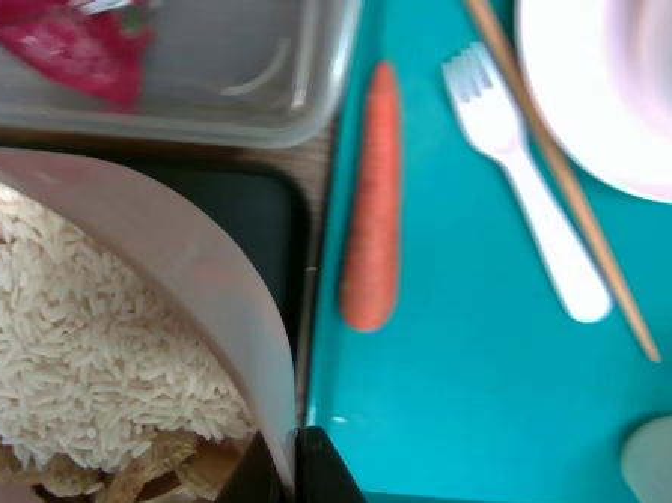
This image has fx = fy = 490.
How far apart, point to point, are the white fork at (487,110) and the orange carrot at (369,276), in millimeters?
97mm
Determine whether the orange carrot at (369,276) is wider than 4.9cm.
no
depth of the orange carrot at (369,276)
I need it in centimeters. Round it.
24cm
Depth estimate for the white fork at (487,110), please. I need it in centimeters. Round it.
23cm
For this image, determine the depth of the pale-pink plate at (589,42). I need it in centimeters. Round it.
22cm
